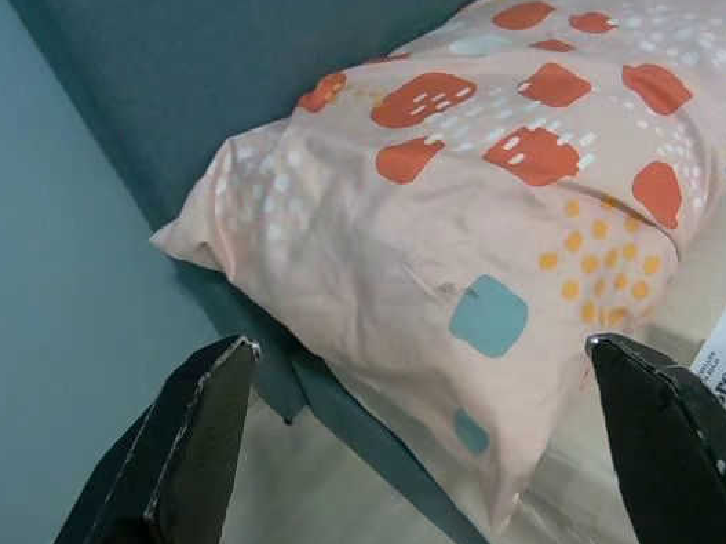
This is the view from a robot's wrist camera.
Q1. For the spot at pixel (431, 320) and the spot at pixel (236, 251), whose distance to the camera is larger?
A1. The spot at pixel (236, 251)

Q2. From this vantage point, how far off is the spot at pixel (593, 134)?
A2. 17.1 inches

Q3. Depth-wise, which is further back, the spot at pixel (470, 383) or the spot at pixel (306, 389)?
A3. The spot at pixel (306, 389)

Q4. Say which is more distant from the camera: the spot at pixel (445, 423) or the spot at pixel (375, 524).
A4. The spot at pixel (375, 524)

